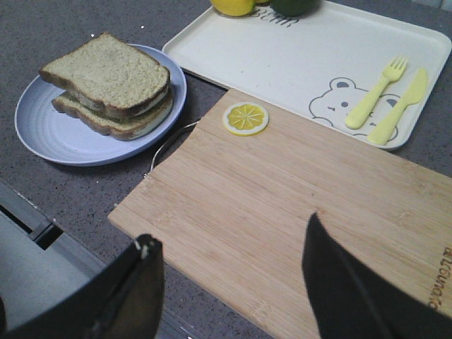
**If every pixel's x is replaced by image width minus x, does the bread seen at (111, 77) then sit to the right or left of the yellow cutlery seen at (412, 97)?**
right

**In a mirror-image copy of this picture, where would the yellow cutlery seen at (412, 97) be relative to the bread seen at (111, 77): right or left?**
left

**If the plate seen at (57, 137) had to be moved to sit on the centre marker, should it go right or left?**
right

